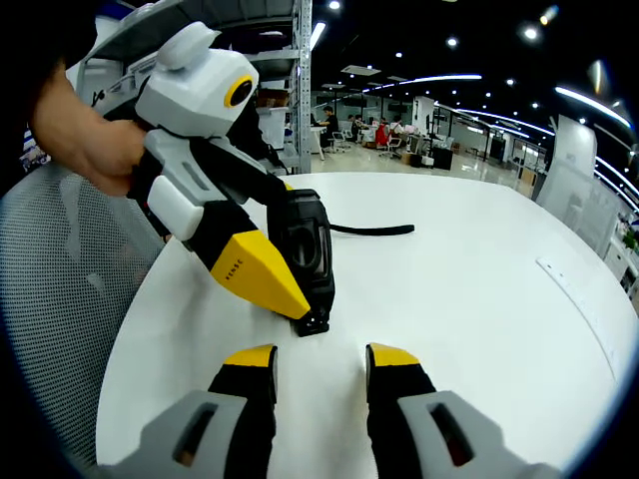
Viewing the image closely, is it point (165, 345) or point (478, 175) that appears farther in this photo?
point (478, 175)

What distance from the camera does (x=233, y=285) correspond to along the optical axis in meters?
0.087

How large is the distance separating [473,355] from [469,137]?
6.905m

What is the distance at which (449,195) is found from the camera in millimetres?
439

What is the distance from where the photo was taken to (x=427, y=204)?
1.235 ft

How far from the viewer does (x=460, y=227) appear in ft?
0.991

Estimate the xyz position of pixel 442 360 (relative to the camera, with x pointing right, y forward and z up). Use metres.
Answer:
(0.091, 0.125, -0.087)

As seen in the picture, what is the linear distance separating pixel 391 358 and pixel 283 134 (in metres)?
1.270

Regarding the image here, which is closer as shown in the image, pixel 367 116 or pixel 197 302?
pixel 197 302

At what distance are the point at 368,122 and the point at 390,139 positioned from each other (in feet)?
4.847

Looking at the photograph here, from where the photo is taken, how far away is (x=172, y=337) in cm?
13.5

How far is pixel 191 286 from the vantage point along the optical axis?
0.188 metres

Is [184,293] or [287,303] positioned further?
[184,293]

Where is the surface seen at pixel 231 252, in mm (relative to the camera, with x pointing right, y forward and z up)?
(-39, 83, -3)

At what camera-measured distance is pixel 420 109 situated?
4.636 meters

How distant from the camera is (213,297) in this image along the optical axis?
17.8cm

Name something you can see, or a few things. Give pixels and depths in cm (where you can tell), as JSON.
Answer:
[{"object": "mesh chair", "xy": [61, 300]}, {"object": "case", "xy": [305, 240], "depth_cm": 13.9}]

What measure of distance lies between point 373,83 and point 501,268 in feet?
22.238
